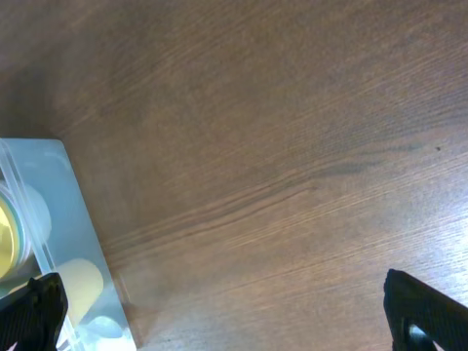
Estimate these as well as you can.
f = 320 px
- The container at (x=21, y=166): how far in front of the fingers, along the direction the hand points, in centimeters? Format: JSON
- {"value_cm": 21.1}
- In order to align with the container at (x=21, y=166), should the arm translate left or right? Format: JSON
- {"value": "left"}
